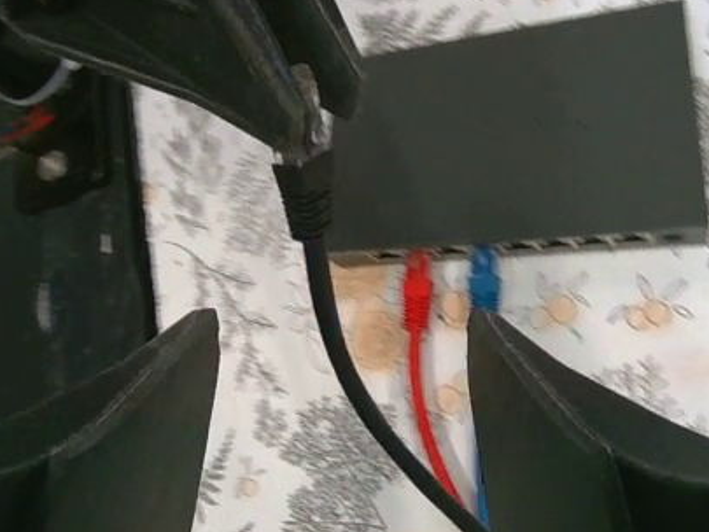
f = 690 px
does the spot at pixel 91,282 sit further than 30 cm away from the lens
Yep.
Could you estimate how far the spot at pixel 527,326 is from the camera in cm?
29.1
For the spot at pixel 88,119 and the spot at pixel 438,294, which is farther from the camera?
spot at pixel 88,119
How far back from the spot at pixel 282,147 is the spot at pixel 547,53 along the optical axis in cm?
13.7
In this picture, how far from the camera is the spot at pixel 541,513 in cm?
9.2
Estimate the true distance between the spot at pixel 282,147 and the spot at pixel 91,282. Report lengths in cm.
27.5
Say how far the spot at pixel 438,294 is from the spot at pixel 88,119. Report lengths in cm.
25.5
